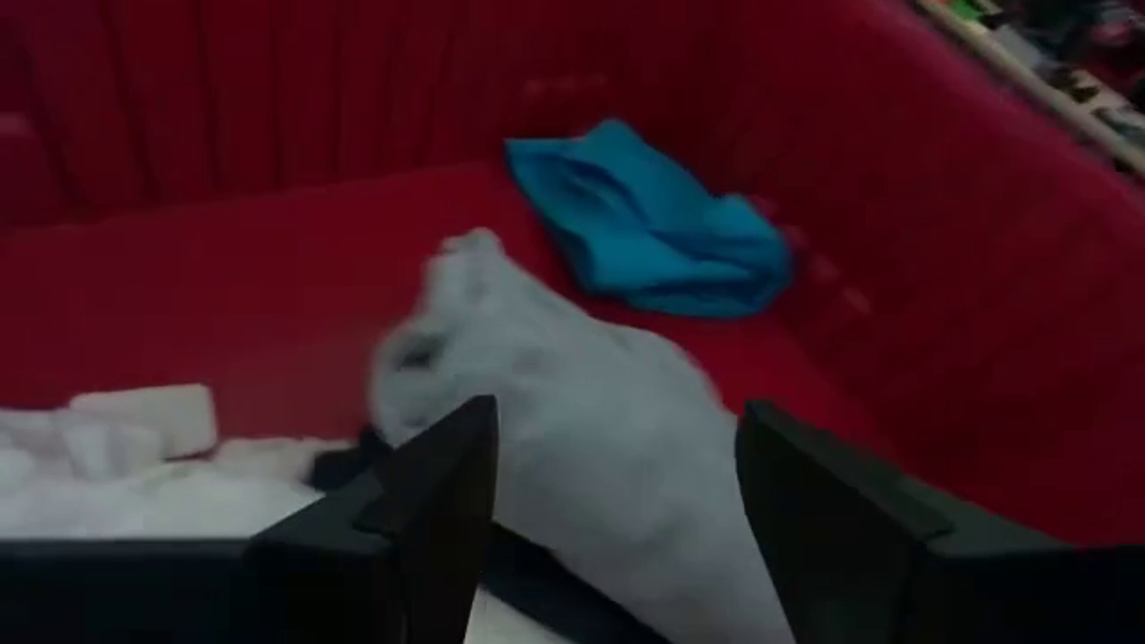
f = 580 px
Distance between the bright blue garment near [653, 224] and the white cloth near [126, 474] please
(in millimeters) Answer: 301 mm
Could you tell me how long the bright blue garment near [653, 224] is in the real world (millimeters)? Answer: 221 mm
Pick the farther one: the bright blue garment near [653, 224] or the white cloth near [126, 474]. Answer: the bright blue garment
